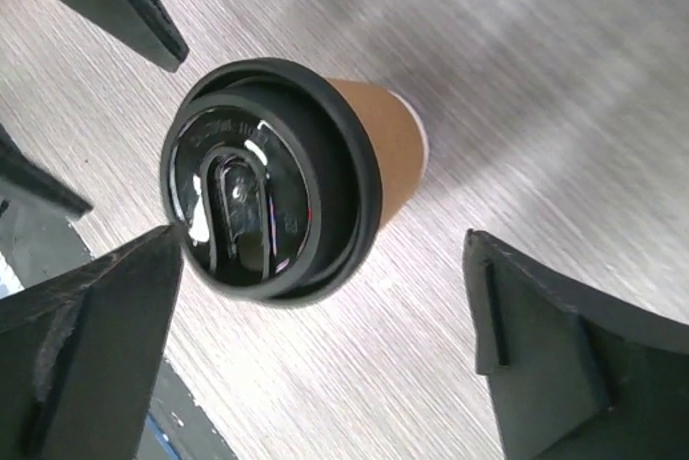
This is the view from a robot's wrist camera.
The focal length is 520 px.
> How far ahead of the fingertips, in the direction they point, is the cup seen at <289, 164> in centimeters?
Approximately 2.4 centimeters.
> Looking at the image, how far left or right of the fingertips is the cup seen at <289, 164> in centimeters?
0.9 centimeters left.
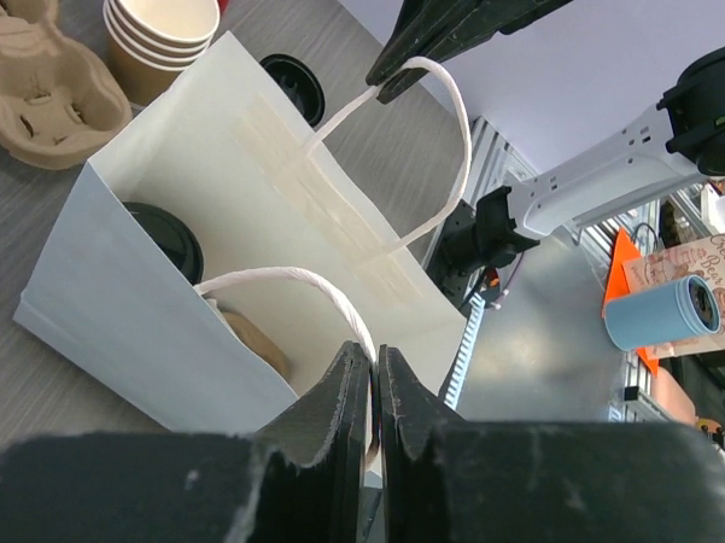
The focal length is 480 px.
> How far ahead of the fingertips, in the direction they point, is the white paper bag seen at <206, 156> in centimeters?
Approximately 18.8 centimeters.
> Looking at the image, how far left or right of the fingertips is the black lid seen at <171, 235> in centimeters?
14.4 centimeters left.
